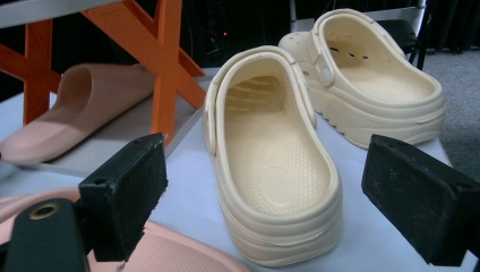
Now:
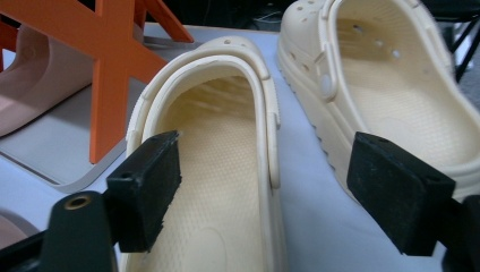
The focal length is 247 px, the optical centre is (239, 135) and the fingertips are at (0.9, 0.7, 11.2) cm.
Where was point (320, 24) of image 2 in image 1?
[314, 37]
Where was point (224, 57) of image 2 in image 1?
[264, 53]
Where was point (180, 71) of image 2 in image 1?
[236, 65]
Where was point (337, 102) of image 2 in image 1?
[337, 84]
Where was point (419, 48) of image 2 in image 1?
[380, 47]
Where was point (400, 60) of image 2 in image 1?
[369, 61]
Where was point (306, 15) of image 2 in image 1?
[297, 40]
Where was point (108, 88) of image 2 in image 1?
[164, 98]
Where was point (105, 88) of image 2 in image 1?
[163, 99]
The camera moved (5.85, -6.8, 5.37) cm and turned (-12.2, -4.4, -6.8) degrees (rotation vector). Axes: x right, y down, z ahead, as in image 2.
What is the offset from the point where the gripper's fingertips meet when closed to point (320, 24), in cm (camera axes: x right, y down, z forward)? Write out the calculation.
Match in image 1: (314, 37)
Lens distortion: small
Corrected for the turn = (314, 37) rotated by (12.2, 4.4, 6.8) degrees = (362, -22)
Disparity in y = -22 - 24 = -46 px
Pixels from centre = -22 - 135 = -157 px
Depth = (focal length × move down - pixels from centre × move ahead) / disparity = (247 × (-6.8) - (-157) × 5.37) / (-46) = (-1679.6 - (-843.09)) / (-46) = -836.51 / (-46) = 18.2 cm
Right of the camera = (x - centre x) × depth / focal length = (320 - 239) × 18.2 / 247 = 6.0 cm
Down from the camera = (y - centre y) × depth / focal length = (24 - 135) × 18.2 / 247 = -8.2 cm
From the fingertips = (right, down, depth) - fingertips = (6.0, -8.2, 18.2) - (0.9, 0.7, 11.2) = (5.1, -8.9, 7.0) cm
Is that point where the fingertips would close? no
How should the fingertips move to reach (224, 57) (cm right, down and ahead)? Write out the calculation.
Match in image 1: (264, 53)
Lens distortion: small
Corrected for the turn = (264, 53) rotated by (12.2, 4.4, 6.8) degrees = (301, -7)
Disparity in x = 301 - 224 = 77 px
Pixels from centre = 301 - 239 = 62 px
Depth = (focal length × move right - pixels from centre × move ahead) / disparity = (247 × 5.85 - 62 × 5.37) / 77 = (1444.95 - 332.94) / 77 = 1112.01 / 77 = 14.4 cm
Right of the camera = (x - centre x) × depth / focal length = (224 - 239) × 14.4 / 247 = -0.9 cm
Down from the camera = (y - centre y) × depth / focal length = (57 - 135) × 14.4 / 247 = -4.5 cm
From the fingertips = (right, down, depth) - fingertips = (-0.9, -4.5, 14.4) - (0.9, 0.7, 11.2) = (-1.8, -5.2, 3.2) cm
Is that point where the fingertips would close? no
